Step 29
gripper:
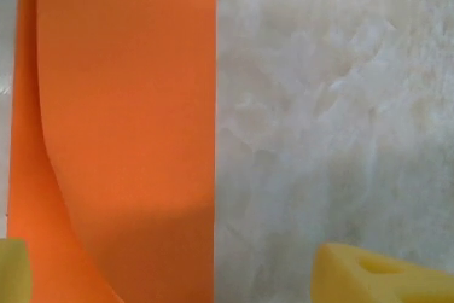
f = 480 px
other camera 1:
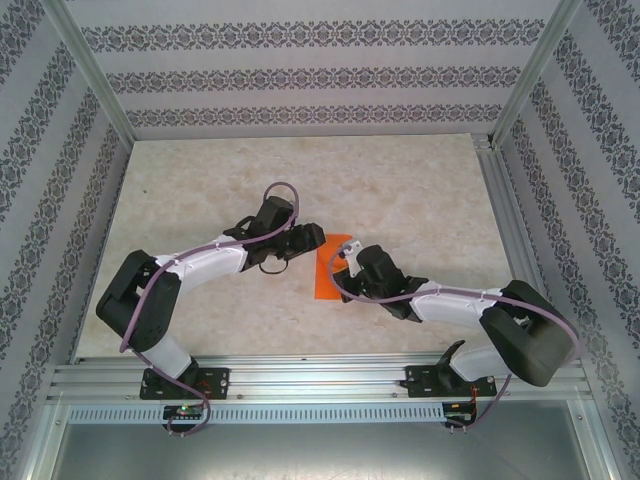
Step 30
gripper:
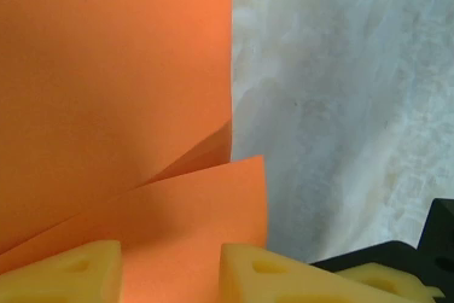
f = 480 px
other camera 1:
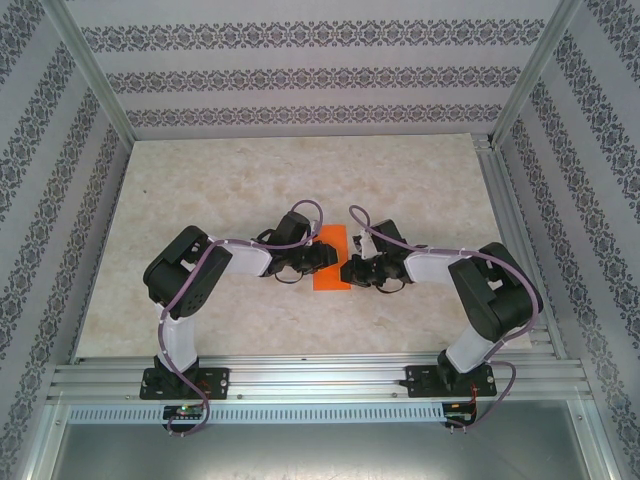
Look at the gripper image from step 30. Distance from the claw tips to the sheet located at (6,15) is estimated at 0.06 m.
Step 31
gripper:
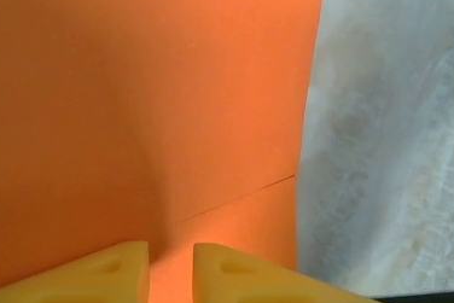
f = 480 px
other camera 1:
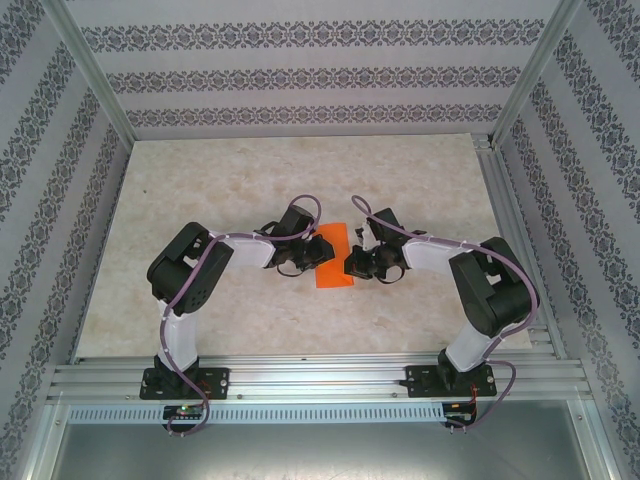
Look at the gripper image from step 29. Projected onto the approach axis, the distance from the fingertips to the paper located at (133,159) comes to 0.09 m.
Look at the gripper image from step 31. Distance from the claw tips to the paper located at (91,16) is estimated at 0.05 m.
